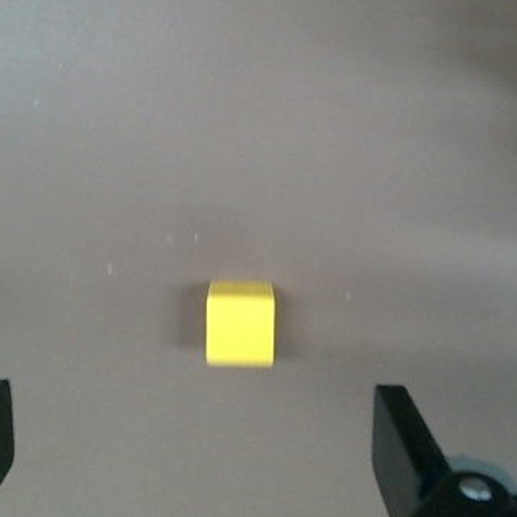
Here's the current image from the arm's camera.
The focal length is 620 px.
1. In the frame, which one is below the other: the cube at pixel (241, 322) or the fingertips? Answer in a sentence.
In the frame, the fingertips are below the cube at pixel (241, 322).
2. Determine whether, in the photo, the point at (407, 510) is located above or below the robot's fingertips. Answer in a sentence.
In the photo, the point at (407, 510) is below the robot's fingertips.
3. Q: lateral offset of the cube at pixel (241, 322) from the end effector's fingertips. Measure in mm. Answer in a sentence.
The off-center distance of the cube at pixel (241, 322) from the gripper centerline is 15 millimeters right.
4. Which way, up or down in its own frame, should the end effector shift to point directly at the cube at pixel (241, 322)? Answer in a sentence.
In the gripper frame, the vertical direction toward the cube at pixel (241, 322) is down.
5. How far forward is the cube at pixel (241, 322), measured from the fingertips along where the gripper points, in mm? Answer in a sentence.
Moving straight along its axis, the tool tip reaches the level of the cube at pixel (241, 322) after 280 millimeters.
